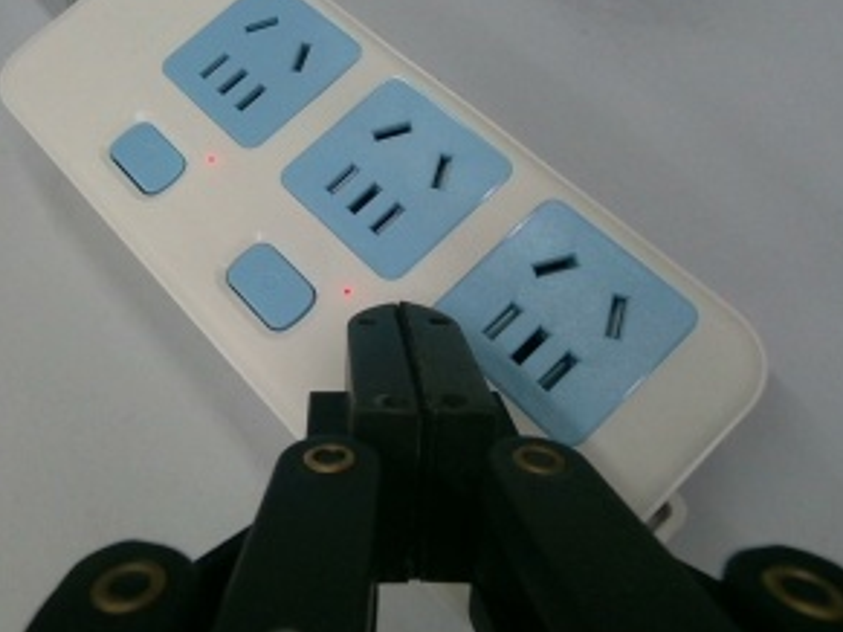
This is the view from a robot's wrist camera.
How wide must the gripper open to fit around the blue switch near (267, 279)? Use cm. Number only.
1
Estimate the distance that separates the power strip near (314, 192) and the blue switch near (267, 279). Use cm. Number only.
2
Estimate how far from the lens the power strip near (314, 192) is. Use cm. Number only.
13
